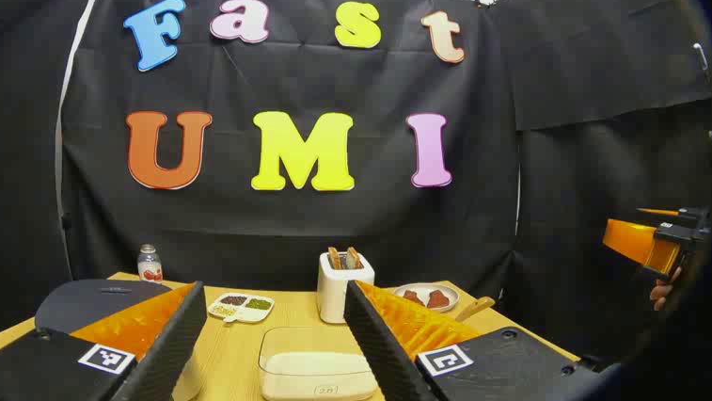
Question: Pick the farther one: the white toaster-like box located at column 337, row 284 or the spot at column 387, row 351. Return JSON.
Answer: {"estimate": "white toaster-like box located at column 337, row 284"}

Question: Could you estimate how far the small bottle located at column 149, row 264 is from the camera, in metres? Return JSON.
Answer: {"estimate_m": 0.620}

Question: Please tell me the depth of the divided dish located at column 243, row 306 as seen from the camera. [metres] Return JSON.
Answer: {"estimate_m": 0.694}

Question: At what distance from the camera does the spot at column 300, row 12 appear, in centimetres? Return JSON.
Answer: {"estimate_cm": 87.4}

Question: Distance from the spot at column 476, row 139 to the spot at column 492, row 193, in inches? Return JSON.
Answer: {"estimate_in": 8.6}

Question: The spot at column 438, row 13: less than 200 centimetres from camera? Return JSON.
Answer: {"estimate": true}

